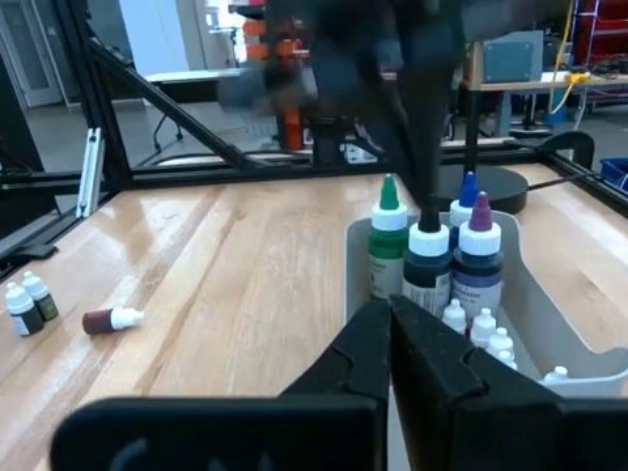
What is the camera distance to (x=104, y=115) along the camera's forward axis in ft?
2.25

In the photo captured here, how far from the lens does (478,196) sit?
278 millimetres

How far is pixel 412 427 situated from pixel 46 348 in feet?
1.26

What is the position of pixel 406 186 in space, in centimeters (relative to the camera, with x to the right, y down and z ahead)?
(5.0, -2.6, 22.3)

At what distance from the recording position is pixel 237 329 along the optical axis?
1.209 ft

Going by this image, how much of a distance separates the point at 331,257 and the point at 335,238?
44mm

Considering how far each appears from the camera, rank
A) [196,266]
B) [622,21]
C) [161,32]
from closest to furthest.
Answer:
[196,266], [622,21], [161,32]

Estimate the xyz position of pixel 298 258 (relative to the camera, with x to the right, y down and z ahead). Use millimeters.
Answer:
(-16, 25, 470)

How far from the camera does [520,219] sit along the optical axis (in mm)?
501

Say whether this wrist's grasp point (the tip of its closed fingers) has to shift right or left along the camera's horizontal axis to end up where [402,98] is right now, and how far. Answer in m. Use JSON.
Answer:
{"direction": "right", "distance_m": 0.023}

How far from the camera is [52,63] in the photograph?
4370mm

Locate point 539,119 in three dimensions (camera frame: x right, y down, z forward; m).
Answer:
(1.901, -0.976, 3.412)

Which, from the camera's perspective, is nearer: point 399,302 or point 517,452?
point 517,452

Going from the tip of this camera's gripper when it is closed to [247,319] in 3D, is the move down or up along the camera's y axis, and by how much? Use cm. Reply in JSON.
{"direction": "down", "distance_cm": 5.6}

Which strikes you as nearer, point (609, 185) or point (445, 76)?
point (445, 76)

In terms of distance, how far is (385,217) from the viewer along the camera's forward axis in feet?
1.04

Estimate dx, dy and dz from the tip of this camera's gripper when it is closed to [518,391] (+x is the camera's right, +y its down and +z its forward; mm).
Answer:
(10, 3, -51)

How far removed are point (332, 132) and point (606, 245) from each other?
0.43m

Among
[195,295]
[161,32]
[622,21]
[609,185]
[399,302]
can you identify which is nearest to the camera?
[399,302]

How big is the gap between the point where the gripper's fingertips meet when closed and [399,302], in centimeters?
1.0

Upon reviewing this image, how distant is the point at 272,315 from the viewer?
381mm

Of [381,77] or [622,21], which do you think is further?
[622,21]

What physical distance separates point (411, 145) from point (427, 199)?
0.03 m

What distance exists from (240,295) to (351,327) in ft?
1.13

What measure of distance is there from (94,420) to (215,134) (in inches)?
27.49

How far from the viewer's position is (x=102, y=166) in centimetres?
70.4

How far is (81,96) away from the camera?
0.67 metres
